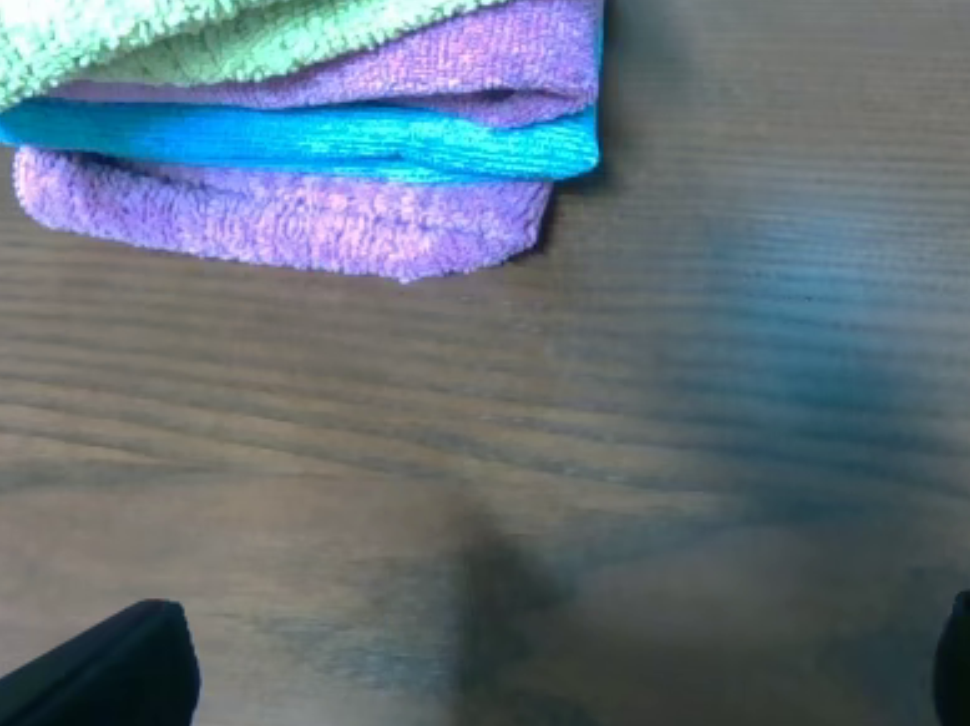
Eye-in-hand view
Give the along-axis distance from the fingertip plane to the cloth @ <352, 225>. Use a full sentence.
Answer:
The forward distance from the fingertips along the tool axis to the cloth @ <352, 225> is 14 centimetres.
By how much, and which way, is the cloth @ <352, 225> off to the side of the gripper? Use a full sentence.
Answer:
The arm's lateral step to align the jaws with the cloth @ <352, 225> is 5 centimetres left.
